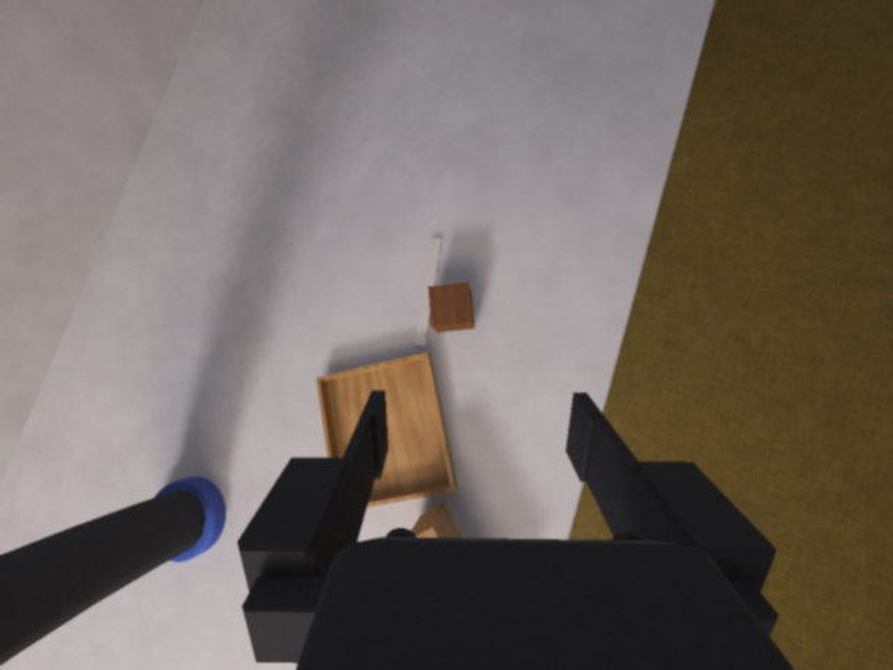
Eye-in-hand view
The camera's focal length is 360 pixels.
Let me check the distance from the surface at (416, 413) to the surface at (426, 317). about 11.1 centimetres
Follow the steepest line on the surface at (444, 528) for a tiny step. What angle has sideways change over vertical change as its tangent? about 0°
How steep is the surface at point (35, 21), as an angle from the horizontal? about 90°
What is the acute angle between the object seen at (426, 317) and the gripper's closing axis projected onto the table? about 82°
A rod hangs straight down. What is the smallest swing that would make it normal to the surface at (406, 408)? about 0°
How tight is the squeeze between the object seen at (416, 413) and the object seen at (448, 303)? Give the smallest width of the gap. about 2.6 centimetres
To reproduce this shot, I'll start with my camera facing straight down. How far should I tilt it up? about 12°
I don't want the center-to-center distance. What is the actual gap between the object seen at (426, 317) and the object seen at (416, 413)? about 1.1 centimetres
